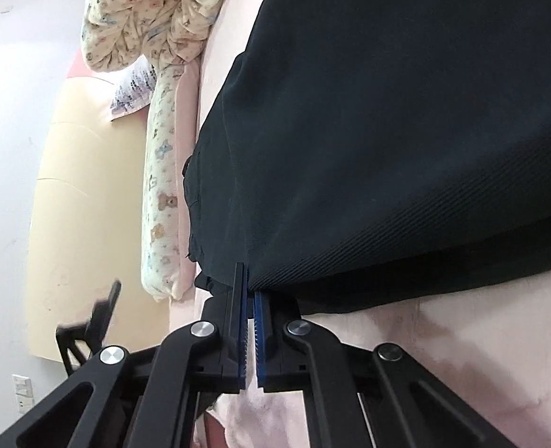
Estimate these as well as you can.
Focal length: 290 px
> Calculate the distance from point (390, 369) to the pants located at (415, 103). Use meters.
0.086 m.
> Would you say the bed located at (463, 362) lies more than 0.051 m from where the camera is?
Yes.
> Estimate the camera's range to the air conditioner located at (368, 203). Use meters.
Not in this picture.
